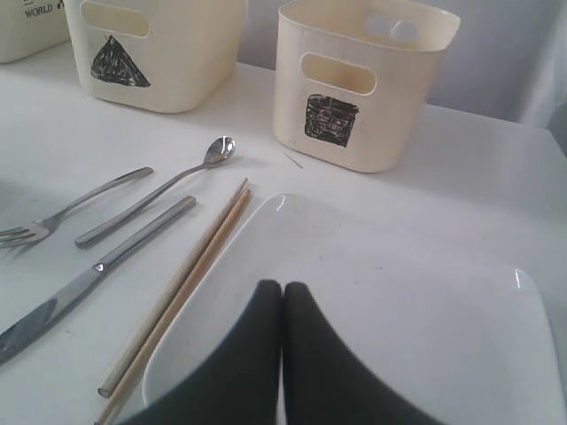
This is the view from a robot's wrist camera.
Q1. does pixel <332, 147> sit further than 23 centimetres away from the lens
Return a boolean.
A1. True

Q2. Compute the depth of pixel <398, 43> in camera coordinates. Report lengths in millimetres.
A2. Depth: 598 millimetres.

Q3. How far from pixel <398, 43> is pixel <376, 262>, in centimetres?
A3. It's about 35.3 centimetres.

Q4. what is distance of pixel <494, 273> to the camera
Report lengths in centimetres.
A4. About 37.3 centimetres from the camera.

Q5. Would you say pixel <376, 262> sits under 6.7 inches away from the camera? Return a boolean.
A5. False

